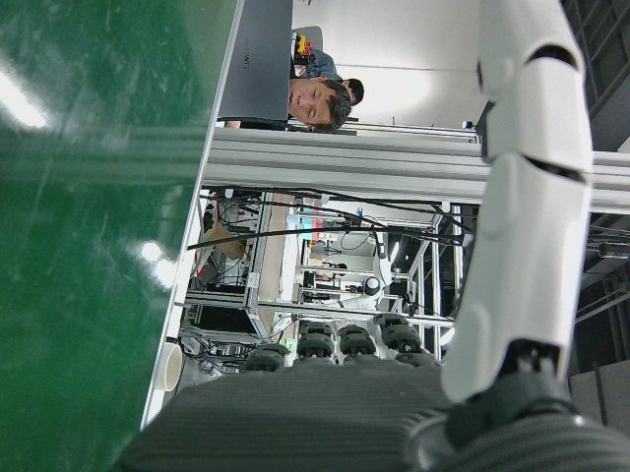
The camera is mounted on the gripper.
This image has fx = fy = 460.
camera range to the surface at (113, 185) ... 19.9 cm.
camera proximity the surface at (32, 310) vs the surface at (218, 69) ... The surface at (32, 310).
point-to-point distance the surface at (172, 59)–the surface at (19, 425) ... 19.4 cm.
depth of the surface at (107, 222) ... 19.6 cm.
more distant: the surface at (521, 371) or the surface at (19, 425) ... The surface at (19, 425).
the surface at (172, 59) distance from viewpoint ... 25.5 cm.
